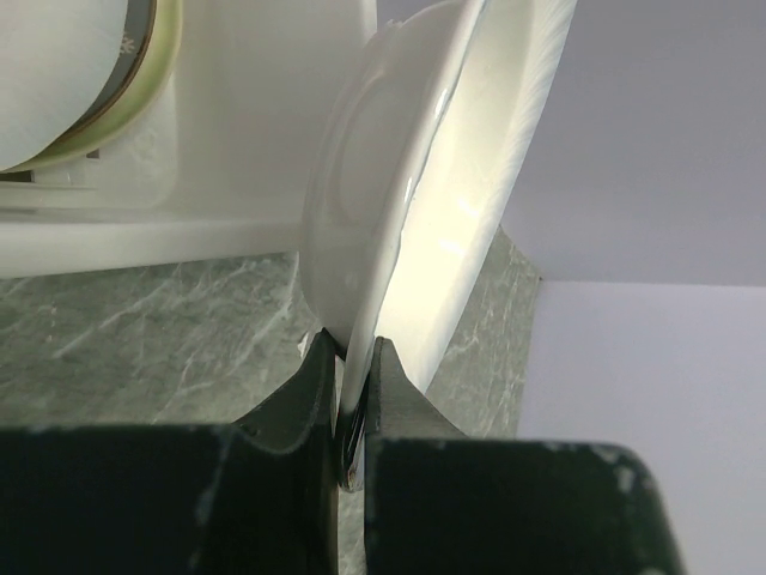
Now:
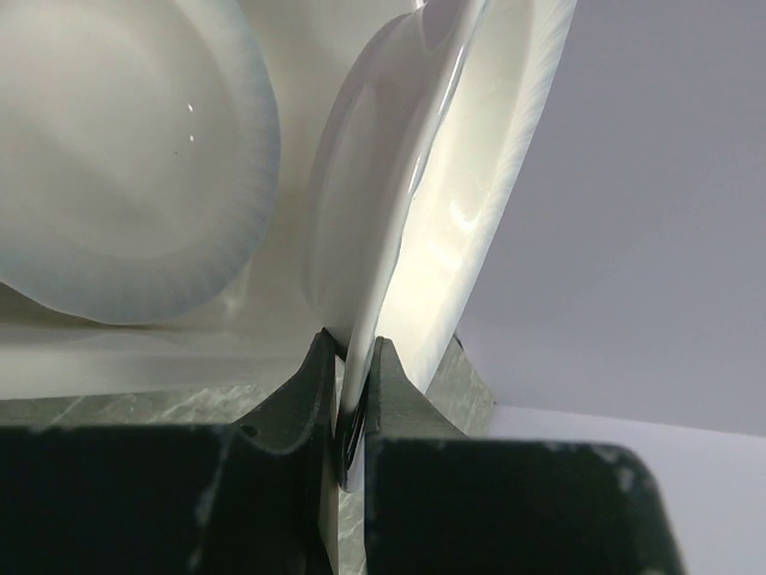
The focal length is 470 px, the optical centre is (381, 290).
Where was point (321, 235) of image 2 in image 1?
moved
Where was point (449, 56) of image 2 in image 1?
moved
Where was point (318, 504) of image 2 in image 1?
on the gripper
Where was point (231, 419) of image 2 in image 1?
[199, 323]
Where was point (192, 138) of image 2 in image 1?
out of view
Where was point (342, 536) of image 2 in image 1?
moved
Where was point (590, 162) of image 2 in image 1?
out of view
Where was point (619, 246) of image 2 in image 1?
[693, 52]
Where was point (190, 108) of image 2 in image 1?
out of view
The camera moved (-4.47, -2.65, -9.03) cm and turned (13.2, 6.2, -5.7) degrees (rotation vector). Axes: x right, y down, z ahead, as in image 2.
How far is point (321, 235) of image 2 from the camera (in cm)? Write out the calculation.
In image 1: it moved, so can't triangulate
Depth by eye ≈ 13.9 cm
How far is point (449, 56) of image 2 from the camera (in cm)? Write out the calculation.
In image 1: it moved, so can't triangulate
Depth by eye ≈ 10.0 cm
